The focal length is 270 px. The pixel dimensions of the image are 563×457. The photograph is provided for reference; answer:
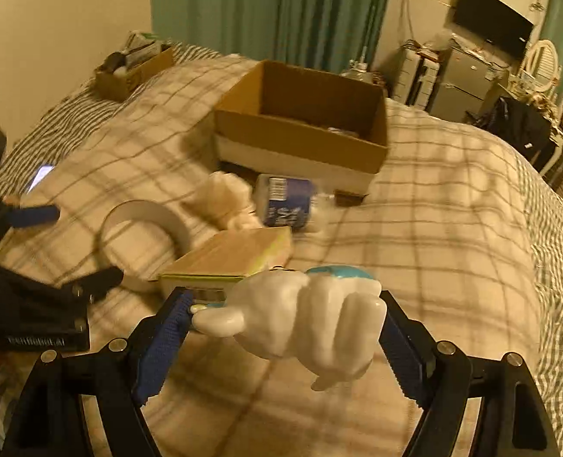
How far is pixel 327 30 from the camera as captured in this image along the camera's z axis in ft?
6.104

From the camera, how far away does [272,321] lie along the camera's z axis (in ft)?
0.303

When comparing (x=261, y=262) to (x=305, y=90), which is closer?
(x=261, y=262)

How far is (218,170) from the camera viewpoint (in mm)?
375

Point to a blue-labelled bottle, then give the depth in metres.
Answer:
(288, 206), 0.298 metres

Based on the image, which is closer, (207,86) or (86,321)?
(86,321)

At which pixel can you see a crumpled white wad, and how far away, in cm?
(225,200), 26.5 cm

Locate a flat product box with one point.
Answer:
[231, 256]

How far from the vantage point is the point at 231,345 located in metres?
0.174

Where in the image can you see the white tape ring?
(144,232)

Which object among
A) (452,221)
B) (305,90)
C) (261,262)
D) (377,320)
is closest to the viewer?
(377,320)

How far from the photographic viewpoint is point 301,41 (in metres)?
2.011

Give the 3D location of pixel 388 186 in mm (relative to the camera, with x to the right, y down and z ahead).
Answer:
(160, -62, 377)

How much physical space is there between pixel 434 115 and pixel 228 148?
6.599ft

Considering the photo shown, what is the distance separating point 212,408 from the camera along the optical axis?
131mm

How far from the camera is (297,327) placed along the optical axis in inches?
3.67

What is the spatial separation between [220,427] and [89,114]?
0.721 metres

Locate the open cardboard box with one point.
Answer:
[305,128]

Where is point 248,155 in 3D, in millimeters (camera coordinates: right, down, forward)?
(-43, -94, 336)

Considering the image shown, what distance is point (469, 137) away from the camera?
395 millimetres

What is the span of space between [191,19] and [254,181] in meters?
1.212

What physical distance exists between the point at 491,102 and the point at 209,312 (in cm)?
243.8
